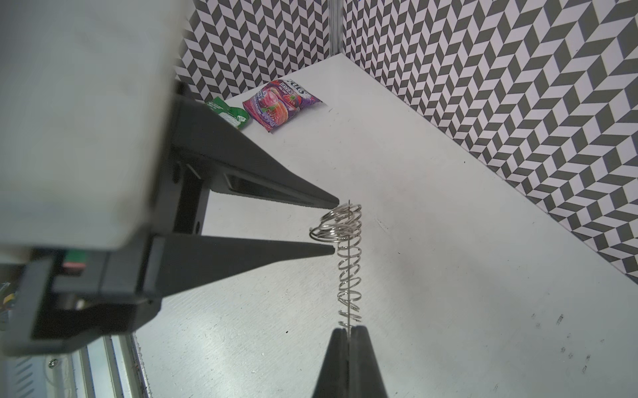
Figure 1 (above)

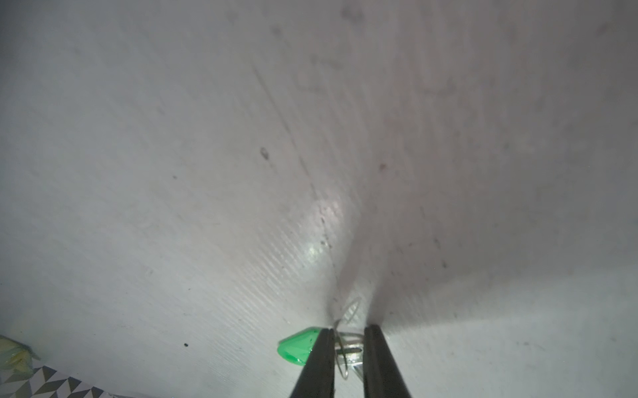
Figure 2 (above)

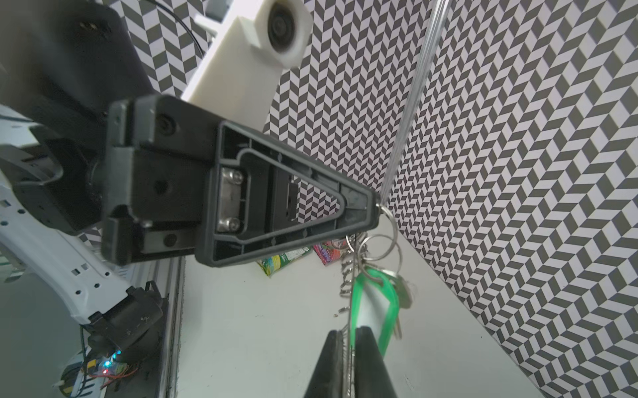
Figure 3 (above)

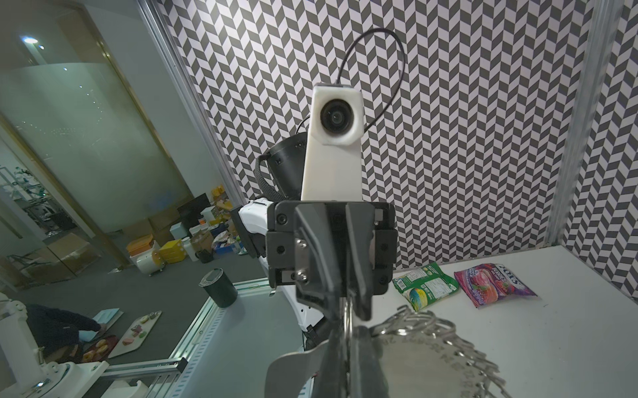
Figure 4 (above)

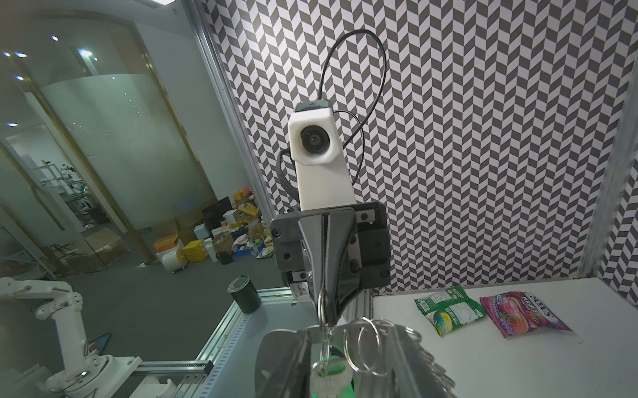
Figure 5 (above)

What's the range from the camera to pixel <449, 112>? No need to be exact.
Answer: Approx. 55 centimeters.
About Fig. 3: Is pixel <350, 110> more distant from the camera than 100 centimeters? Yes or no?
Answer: No.
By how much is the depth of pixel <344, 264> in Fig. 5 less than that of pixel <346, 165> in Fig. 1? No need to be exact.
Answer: 31 centimeters.
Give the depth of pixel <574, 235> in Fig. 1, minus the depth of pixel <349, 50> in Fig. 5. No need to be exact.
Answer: -10 centimeters.
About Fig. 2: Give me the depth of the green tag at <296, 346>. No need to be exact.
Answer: Approx. 12 centimeters.
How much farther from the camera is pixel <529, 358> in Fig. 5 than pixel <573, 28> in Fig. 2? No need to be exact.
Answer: 50 centimeters.
